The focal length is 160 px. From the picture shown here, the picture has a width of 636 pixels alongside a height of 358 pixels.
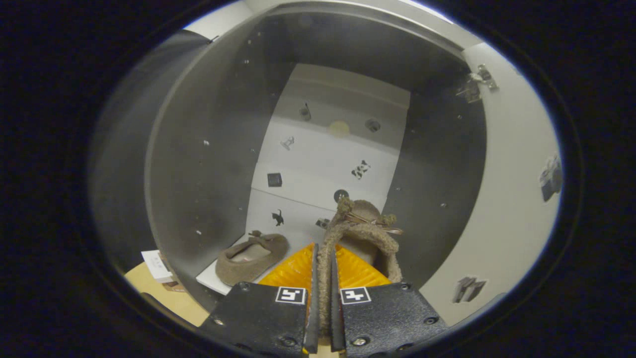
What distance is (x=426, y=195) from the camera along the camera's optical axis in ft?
0.761

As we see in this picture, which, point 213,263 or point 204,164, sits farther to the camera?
point 213,263

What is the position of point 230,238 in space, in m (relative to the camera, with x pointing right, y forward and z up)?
(-0.224, 0.333, -0.148)

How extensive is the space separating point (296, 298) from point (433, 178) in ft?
0.871

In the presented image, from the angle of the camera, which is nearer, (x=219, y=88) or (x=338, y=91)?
(x=219, y=88)

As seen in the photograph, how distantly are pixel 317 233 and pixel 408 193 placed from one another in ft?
0.829

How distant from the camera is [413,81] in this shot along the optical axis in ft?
0.960

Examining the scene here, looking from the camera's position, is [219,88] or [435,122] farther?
[435,122]

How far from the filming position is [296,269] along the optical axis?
99 mm

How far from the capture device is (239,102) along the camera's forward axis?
21.7 centimetres

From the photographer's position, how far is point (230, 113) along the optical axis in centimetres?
20.8

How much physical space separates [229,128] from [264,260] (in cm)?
27.7

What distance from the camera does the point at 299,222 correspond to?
16.13 inches

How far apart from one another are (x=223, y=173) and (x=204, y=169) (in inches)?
2.19

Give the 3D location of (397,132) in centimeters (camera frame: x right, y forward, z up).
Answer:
(20.0, 38.3, 16.3)

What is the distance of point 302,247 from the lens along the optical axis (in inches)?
16.50

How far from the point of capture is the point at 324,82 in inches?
14.48

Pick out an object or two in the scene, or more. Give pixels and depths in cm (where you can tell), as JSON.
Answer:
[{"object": "shoe cabinet", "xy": [208, 149], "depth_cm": 19.2}, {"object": "cabinet door", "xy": [506, 198]}, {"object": "brown slipper", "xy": [365, 228]}, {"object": "small white card", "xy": [156, 266]}, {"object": "metal hinge", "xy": [475, 79]}, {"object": "white back panel", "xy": [332, 154], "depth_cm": 39.0}]
